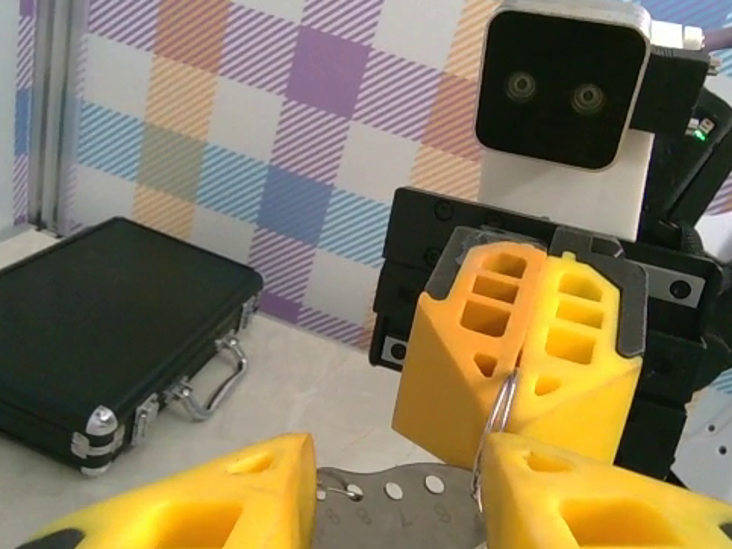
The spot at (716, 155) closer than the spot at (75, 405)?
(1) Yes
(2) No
1
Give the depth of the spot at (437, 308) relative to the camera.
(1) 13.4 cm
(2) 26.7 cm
1
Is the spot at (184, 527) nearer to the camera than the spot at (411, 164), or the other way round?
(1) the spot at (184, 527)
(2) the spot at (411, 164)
1
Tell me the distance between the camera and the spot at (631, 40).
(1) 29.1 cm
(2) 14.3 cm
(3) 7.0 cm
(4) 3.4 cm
2
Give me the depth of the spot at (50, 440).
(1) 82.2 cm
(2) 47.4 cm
2
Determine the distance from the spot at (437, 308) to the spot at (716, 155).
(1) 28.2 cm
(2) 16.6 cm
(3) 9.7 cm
2
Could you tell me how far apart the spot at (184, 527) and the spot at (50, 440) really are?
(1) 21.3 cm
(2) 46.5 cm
2
